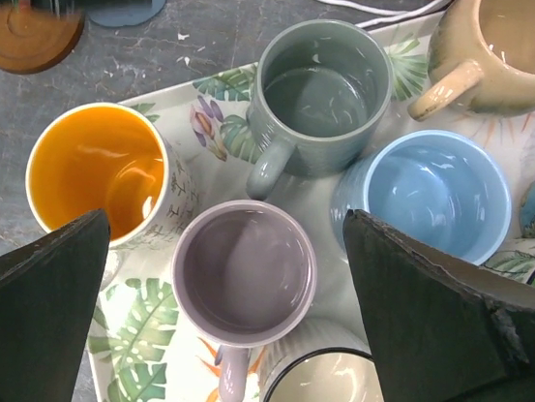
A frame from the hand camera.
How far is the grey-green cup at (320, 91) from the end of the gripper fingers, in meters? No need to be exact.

0.24

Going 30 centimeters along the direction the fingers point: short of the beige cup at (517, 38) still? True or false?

False

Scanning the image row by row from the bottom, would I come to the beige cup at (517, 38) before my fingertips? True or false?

False

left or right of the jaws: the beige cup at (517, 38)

right

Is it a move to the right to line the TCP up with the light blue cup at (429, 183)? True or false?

True

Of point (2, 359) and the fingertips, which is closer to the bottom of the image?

Point (2, 359)

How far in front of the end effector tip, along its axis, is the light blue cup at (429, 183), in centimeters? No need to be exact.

12

